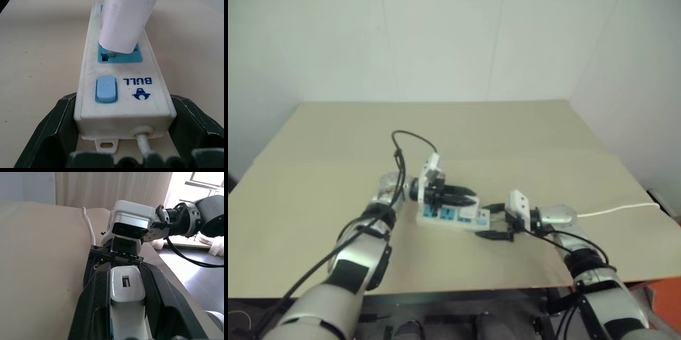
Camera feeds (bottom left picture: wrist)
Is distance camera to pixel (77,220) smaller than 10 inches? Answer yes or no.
No
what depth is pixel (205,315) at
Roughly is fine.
The camera is 22 centimeters from pixel (205,315).
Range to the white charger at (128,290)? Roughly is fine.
Looks like 8 centimeters.
